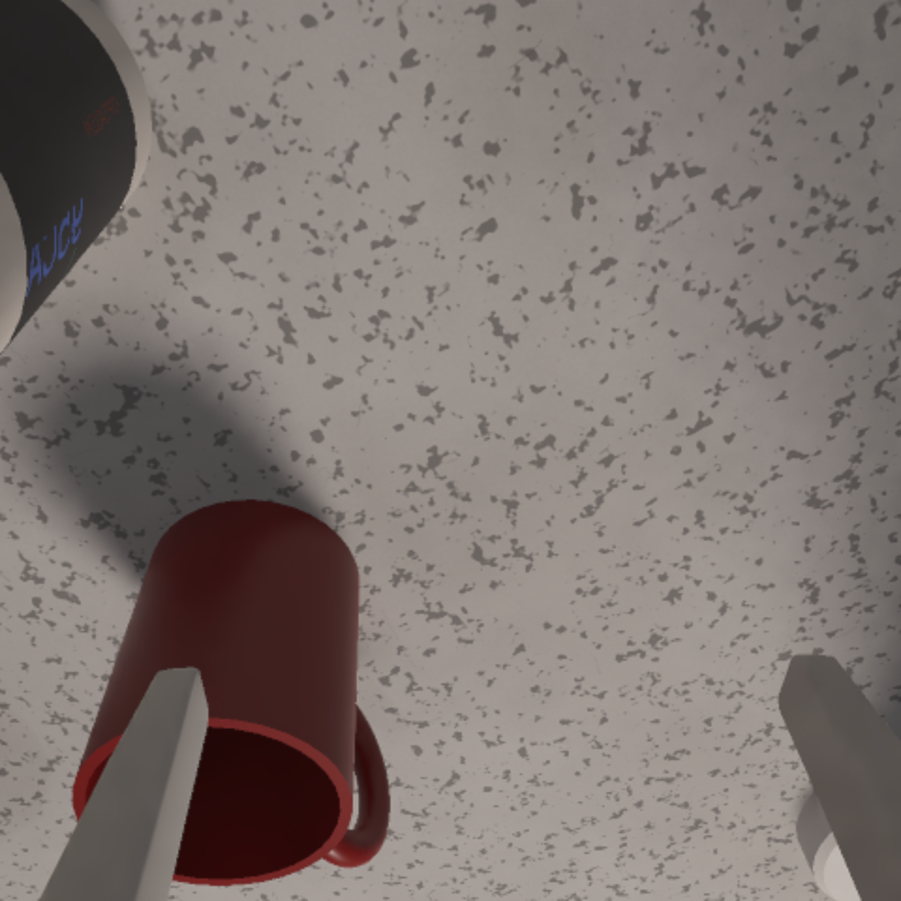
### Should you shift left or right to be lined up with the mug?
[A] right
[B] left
[B]

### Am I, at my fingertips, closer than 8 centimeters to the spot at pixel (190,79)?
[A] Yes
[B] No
[B]

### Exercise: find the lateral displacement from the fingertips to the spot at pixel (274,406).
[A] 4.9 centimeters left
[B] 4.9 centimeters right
[A]

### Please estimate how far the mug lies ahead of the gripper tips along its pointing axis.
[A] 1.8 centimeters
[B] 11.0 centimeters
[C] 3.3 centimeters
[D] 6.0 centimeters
[D]

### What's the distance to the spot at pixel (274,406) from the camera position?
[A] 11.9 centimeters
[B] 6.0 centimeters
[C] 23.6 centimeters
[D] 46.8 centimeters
[C]

